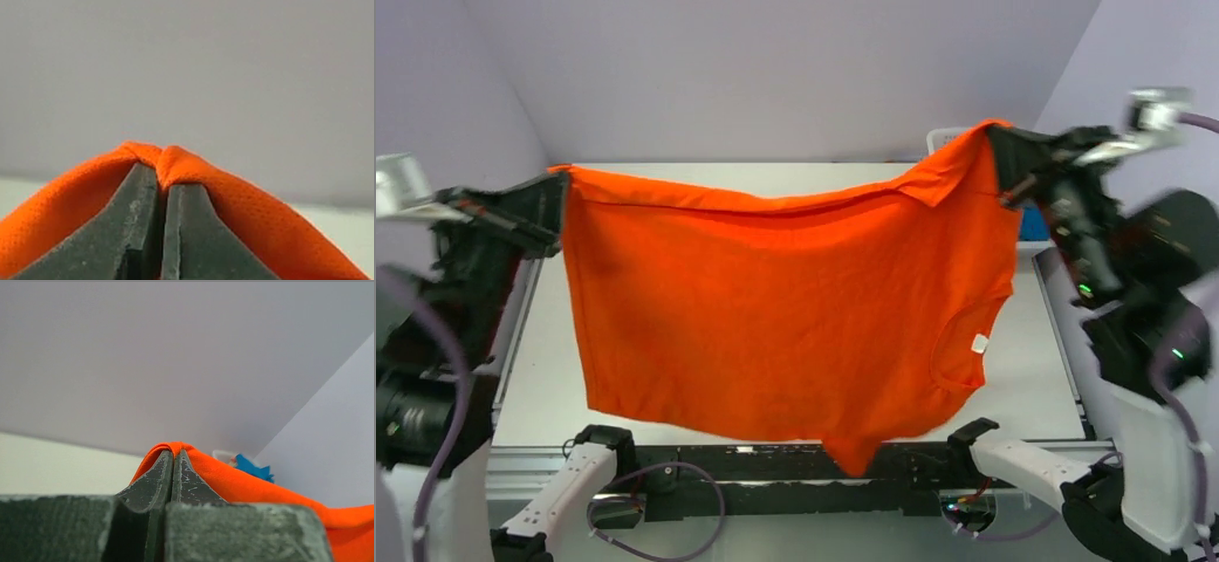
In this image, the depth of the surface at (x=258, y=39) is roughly 75.7 cm.
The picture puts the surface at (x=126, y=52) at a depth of 84.6 cm.
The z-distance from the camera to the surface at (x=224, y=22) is 75.6 cm.
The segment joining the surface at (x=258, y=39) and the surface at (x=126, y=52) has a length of 19.2 cm.
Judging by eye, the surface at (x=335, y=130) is 81.5 cm from the camera.
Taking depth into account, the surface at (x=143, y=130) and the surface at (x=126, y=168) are 80.4 cm apart.
